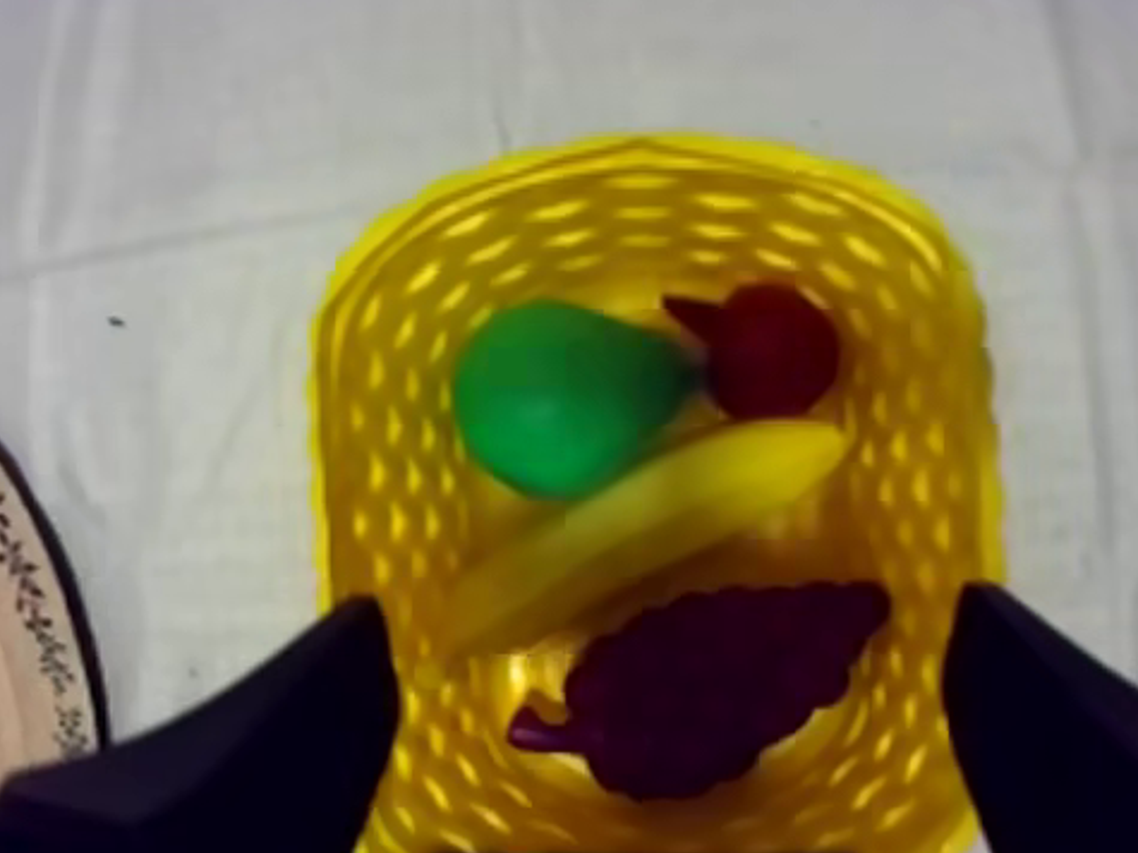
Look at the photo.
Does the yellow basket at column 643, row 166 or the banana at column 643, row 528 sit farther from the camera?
banana
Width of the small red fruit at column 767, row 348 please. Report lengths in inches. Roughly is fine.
2
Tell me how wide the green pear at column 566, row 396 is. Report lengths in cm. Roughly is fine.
7
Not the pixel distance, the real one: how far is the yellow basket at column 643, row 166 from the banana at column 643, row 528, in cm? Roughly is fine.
11
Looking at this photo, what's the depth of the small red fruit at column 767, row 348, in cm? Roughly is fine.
30
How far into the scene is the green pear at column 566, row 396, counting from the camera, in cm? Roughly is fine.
28
